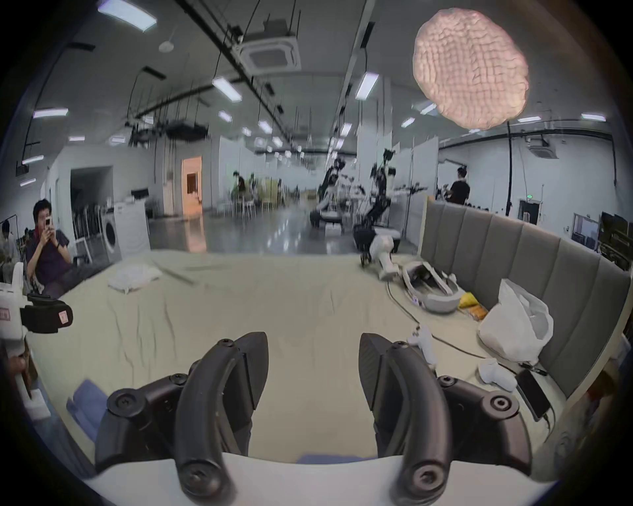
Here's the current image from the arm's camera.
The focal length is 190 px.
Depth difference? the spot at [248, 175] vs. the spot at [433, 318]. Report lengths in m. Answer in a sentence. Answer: It's 5.86m farther away.
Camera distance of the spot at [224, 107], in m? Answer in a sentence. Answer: That's 4.90m.
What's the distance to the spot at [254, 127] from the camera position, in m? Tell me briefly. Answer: About 5.88m from the camera.
